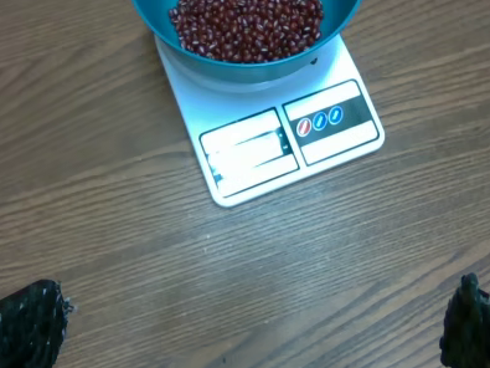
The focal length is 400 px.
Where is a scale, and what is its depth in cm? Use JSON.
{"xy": [278, 129], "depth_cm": 33.0}
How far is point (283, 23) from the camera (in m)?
0.322
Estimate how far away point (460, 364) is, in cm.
9.0
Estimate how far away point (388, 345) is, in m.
0.307
